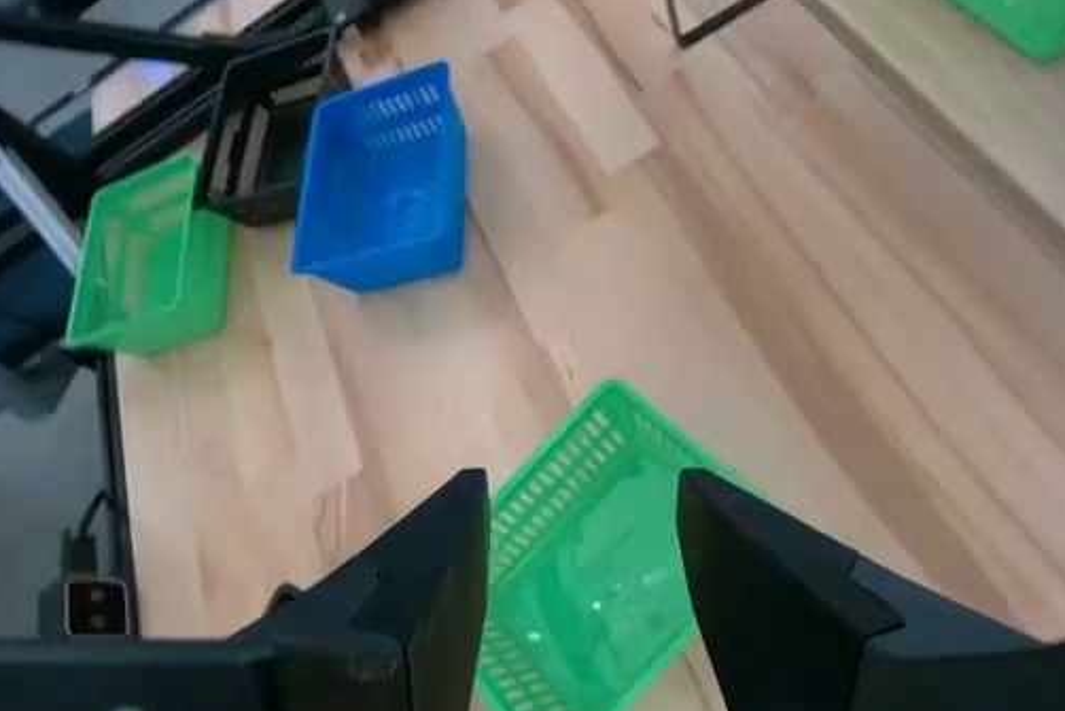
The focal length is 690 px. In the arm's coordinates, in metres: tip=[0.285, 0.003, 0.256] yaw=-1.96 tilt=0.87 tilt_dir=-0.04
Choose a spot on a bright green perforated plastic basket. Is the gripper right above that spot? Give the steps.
Bright green perforated plastic basket: pixel (1044, 20)
Going straight down, the gripper lands at: (756, 636)
Gap right in the image ≈ 0.127 m
Gap up in the image ≈ 0.167 m
Image right, in the arm's axes = (cos(yaw), sin(yaw)) = (cos(-1.96), sin(-1.96)) = (-0.379, -0.925)
Image up, in the arm's axes = (-sin(yaw), cos(yaw)) = (0.925, -0.379)
Move = gap right × image right + gap up × image up = 0.127 × (-0.379, -0.925) + 0.167 × (0.925, -0.379) = (0.106, -0.181) m
Target = tip + move = (0.285, 0.003) + (0.106, -0.181) = (0.391, -0.178) m
Distance to move = √(0.106² + (-0.181)²) = 0.210 m
Lined up (within 0.02 m)? 0.210 ≥ 0.02, so no
